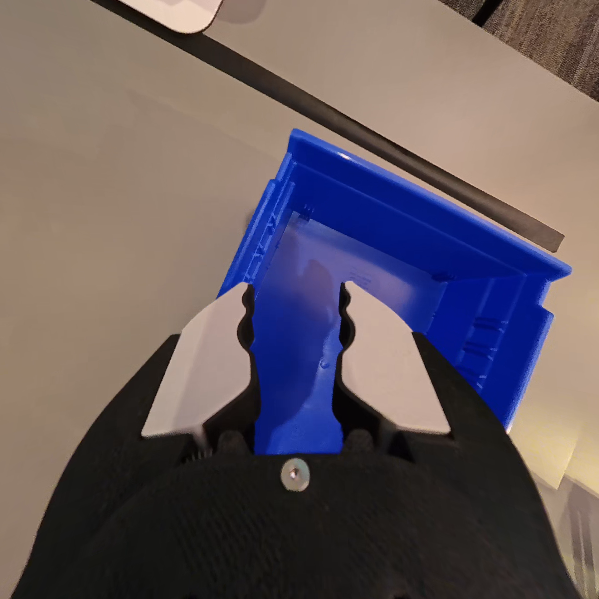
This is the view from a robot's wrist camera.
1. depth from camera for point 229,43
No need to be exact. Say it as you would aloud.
Twenty-five centimetres
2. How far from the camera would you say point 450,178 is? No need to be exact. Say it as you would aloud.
Twenty-seven centimetres
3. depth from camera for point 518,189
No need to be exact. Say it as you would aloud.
Twenty-eight centimetres
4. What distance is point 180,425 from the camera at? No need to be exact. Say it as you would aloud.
Six centimetres
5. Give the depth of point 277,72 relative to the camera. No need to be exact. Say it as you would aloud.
Twenty-five centimetres
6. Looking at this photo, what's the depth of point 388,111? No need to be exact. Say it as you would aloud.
Twenty-six centimetres
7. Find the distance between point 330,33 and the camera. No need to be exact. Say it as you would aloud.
Twenty-six centimetres
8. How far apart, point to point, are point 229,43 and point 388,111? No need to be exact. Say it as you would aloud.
Seventeen centimetres
